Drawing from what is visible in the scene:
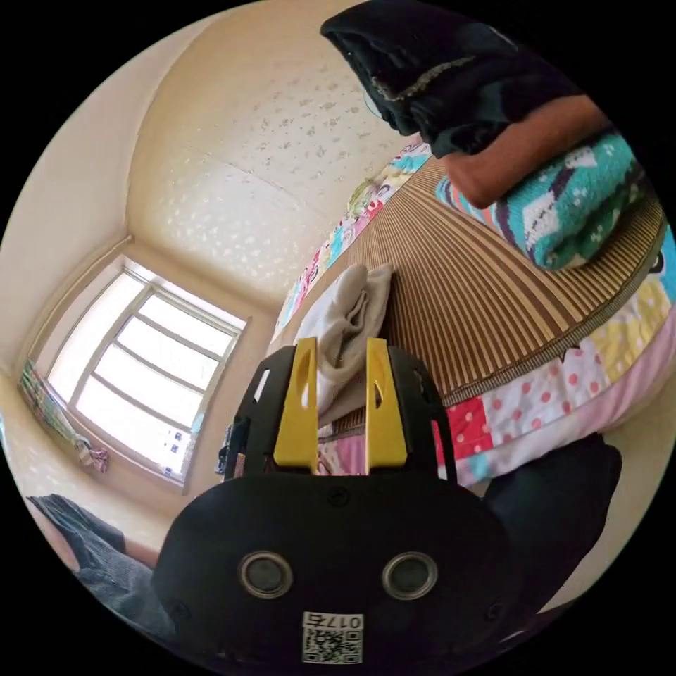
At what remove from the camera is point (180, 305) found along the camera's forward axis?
1.648 metres

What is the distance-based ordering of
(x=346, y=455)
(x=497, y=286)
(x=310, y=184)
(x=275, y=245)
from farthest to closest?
(x=275, y=245) > (x=310, y=184) > (x=346, y=455) > (x=497, y=286)

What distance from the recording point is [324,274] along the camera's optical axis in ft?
2.884

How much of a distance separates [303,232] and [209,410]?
5.148ft

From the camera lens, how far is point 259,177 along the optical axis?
3.404ft

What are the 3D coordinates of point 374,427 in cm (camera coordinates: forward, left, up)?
(6.9, -1.4, -3.0)

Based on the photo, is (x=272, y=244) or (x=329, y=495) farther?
(x=272, y=244)

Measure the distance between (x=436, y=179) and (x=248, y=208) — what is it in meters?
1.440

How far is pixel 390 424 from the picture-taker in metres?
0.070

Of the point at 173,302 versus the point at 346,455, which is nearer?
the point at 346,455

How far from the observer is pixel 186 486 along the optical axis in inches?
37.29

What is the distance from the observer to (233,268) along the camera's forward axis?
1.678 m

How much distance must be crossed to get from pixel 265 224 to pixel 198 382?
145.2 cm

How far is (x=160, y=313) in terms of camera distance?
1.515m

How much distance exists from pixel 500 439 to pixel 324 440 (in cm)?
24.1

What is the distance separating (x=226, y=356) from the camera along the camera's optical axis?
1652mm

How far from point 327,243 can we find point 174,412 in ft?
5.842

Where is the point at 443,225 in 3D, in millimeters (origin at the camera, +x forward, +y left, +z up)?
(269, -178, 203)

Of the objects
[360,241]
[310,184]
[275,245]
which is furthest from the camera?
[275,245]

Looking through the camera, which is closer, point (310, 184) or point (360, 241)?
point (360, 241)

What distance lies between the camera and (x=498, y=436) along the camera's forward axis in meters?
0.106

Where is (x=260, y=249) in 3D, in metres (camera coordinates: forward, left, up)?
(1.514, 0.663, 0.833)

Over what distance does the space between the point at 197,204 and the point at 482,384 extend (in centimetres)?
207.8
